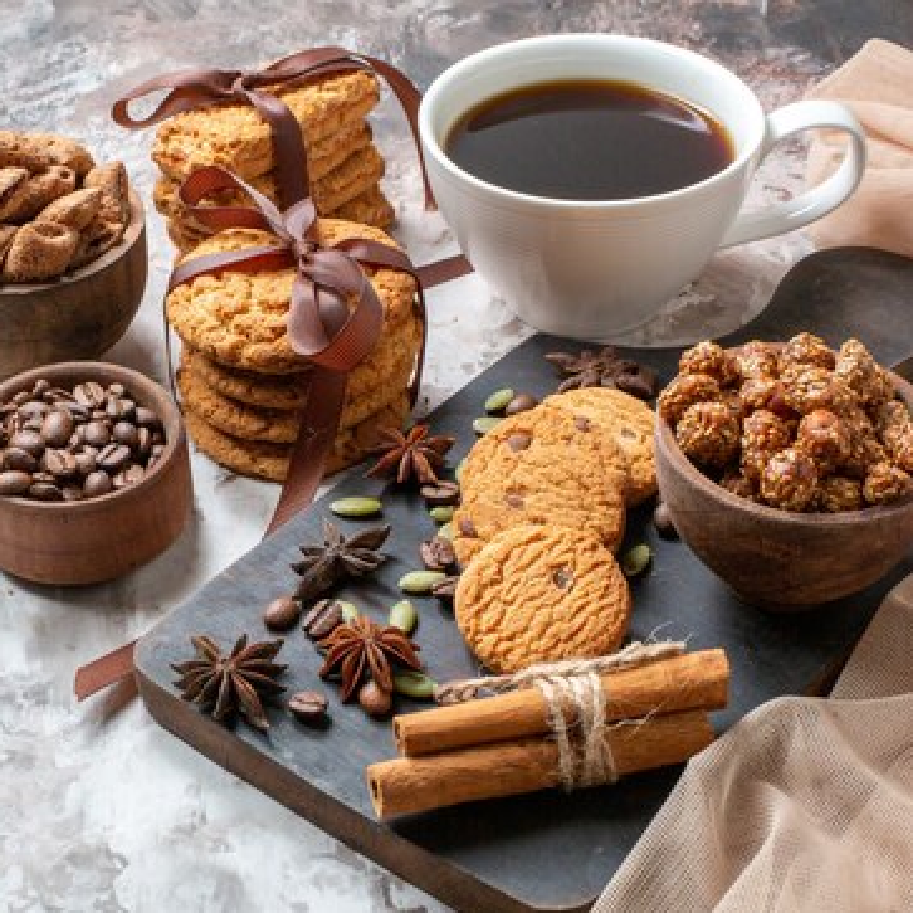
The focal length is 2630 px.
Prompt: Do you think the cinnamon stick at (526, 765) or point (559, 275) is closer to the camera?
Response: the cinnamon stick at (526, 765)

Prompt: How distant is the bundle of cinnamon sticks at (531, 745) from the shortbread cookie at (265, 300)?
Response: around 6.4 inches

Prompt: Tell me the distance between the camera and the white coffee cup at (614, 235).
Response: around 29.3 inches

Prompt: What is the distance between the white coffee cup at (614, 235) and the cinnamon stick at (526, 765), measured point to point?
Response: around 7.1 inches

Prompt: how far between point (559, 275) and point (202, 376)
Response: around 4.2 inches

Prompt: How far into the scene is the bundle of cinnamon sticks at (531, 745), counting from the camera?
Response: around 25.1 inches

